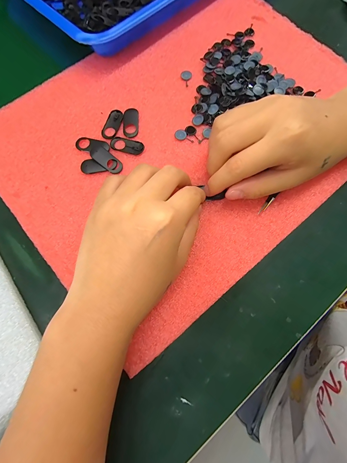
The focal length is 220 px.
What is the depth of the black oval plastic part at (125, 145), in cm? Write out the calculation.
Opposite edges: (110, 142), (143, 150)
Real size ≈ 3.2 cm
Size in pixels = √((143 − 110)² + (150 − 142)²) = 34 px
Distance from the camera = focal length × real size ÷ size in pixels = 220 × 3.2 ÷ 34 = 20.7 cm
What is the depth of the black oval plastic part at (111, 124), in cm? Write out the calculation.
Opposite edges: (119, 110), (106, 139)
Real size ≈ 3.0 cm
Size in pixels = √((119 − 106)² + (139 − 110)²) = 32 px
Distance from the camera = focal length × real size ÷ size in pixels = 220 × 3.0 ÷ 32 = 20.6 cm
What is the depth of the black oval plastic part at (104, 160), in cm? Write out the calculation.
Opposite edges: (92, 148), (121, 171)
Real size ≈ 3.3 cm
Size in pixels = √((121 − 92)² + (171 − 148)²) = 37 px
Distance from the camera = focal length × real size ÷ size in pixels = 220 × 3.3 ÷ 37 = 19.6 cm
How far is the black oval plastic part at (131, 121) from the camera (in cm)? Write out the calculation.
Opposite edges: (131, 108), (130, 138)
Real size ≈ 2.9 cm
Size in pixels = √((131 − 130)² + (138 − 108)²) = 30 px
Distance from the camera = focal length × real size ÷ size in pixels = 220 × 2.9 ÷ 30 = 21.3 cm
